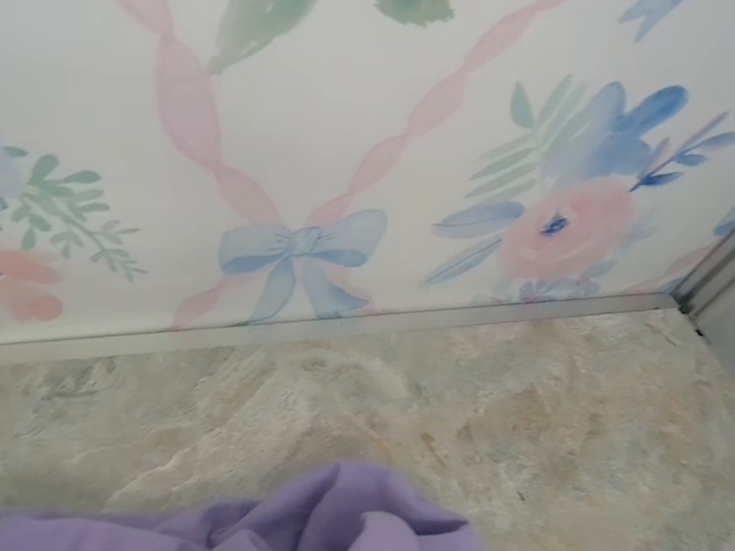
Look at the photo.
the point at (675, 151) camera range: 59.2 centimeters
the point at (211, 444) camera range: 42.3 centimeters
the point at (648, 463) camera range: 56.5 centimeters
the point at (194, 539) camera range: 35.2 centimeters
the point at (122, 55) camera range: 32.5 centimeters
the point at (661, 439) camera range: 59.0 centimeters
